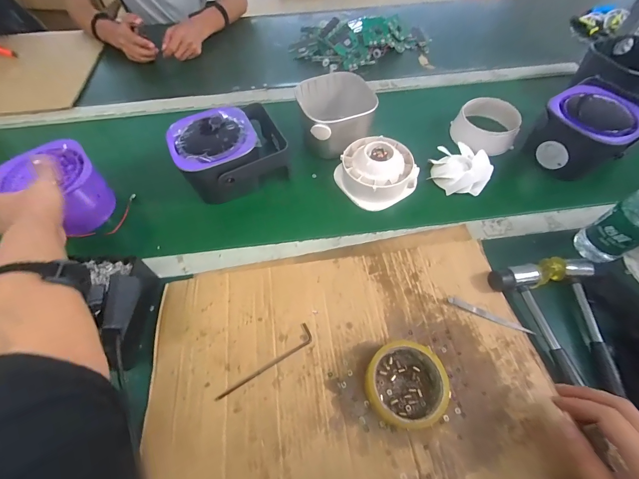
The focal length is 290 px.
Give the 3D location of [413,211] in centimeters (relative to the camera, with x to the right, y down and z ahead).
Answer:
(27.3, -8.0, 84.9)

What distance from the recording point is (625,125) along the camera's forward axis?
521mm

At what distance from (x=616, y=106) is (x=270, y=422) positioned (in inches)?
29.94

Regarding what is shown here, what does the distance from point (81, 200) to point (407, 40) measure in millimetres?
869

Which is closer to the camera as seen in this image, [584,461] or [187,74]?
[584,461]

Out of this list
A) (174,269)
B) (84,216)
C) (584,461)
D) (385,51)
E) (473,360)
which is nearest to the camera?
(584,461)

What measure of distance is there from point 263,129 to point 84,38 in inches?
29.31

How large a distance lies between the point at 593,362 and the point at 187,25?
3.477ft

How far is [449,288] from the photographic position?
43.8cm

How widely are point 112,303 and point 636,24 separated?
1.138 metres

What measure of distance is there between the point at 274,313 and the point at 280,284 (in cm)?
4.3

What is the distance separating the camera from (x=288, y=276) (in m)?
0.446

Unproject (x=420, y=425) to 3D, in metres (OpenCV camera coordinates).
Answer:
(0.110, 0.202, 0.317)

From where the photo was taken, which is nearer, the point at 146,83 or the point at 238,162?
the point at 238,162

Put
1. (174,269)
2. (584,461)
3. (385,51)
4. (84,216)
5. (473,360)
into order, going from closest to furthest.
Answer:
1. (584,461)
2. (473,360)
3. (174,269)
4. (84,216)
5. (385,51)

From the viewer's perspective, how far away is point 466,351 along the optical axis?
39.4cm

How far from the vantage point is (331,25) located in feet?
2.524

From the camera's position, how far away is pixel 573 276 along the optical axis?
0.428 m

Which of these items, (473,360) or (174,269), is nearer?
(473,360)

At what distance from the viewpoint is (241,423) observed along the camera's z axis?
0.353 m

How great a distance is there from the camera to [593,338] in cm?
39.1

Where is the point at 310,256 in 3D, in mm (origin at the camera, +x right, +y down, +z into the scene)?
(-14, 28, 470)

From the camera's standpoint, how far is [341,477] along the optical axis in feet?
1.074
